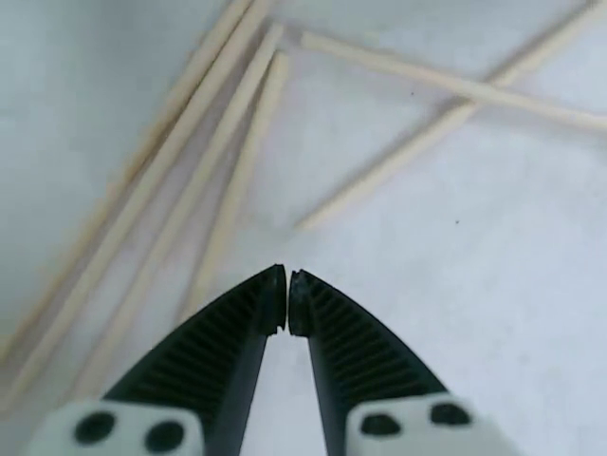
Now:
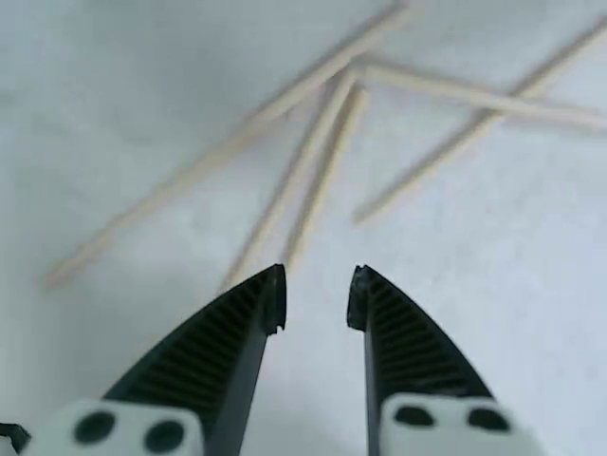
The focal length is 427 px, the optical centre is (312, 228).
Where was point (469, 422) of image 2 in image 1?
on the gripper
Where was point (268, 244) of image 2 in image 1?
[171, 255]
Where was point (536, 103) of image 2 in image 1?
[513, 93]
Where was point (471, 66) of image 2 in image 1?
[434, 43]
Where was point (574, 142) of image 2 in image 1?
[561, 144]
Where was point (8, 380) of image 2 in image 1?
out of view
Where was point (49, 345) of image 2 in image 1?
out of view
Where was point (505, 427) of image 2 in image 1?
on the gripper
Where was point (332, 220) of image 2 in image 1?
[256, 228]
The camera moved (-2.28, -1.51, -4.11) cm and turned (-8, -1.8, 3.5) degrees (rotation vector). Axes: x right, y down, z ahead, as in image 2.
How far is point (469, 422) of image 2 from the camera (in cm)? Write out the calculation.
Match in image 1: it moves with the camera, so can't triangulate
Depth by eye: about 7.4 cm
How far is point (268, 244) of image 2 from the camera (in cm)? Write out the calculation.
Match in image 1: (171, 255)
Lens distortion: small
Corrected for the turn = (171, 255) rotated by (8, 1.8, -3.5) degrees = (186, 203)
Shift in x = 186 - 268 = -82 px
Pixels from centre = 186 - 312 = -126 px
Depth = (focal length * move right - pixels from centre * move ahead) / shift = (427 * (-2.28) - (-126) * (-4.11)) / (-82) = (-973.56 - 517.86) / (-82) = -1491.42 / (-82) = 18.2 cm
